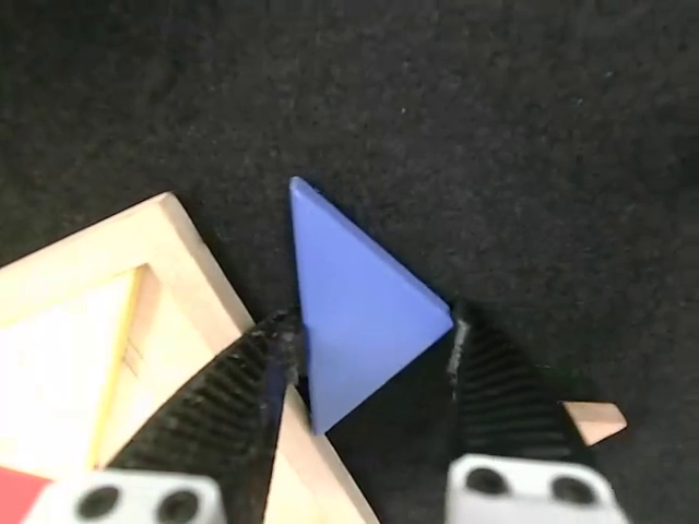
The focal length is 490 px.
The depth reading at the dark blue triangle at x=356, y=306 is twelve centimetres.
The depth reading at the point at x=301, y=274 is eleven centimetres.
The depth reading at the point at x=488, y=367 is ten centimetres.
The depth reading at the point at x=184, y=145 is ten centimetres.
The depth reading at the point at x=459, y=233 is eleven centimetres.
